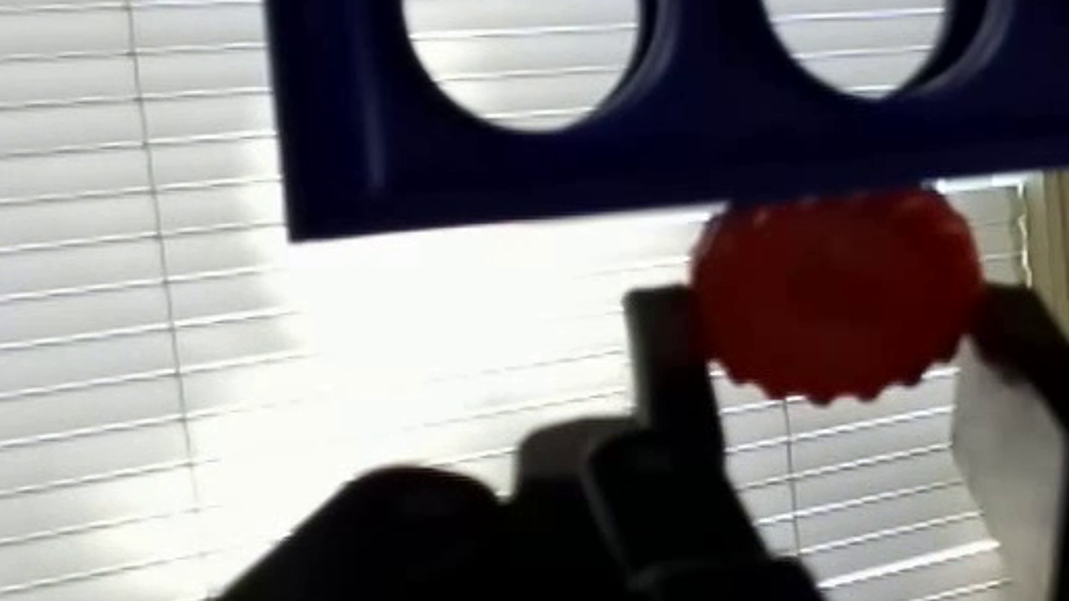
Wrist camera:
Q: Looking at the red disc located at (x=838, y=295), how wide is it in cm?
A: Approximately 2.1 cm.
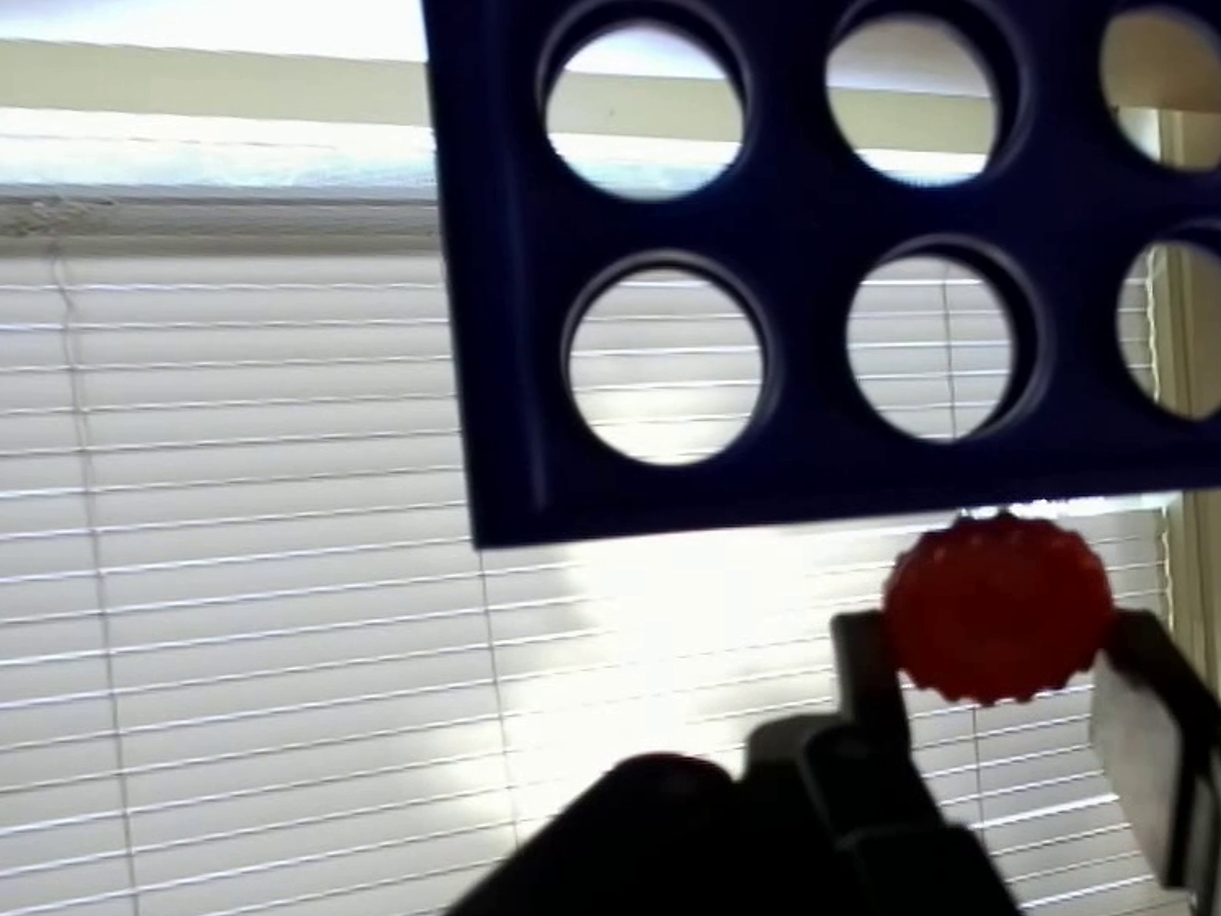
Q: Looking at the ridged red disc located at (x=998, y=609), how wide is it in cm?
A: Approximately 3.0 cm.
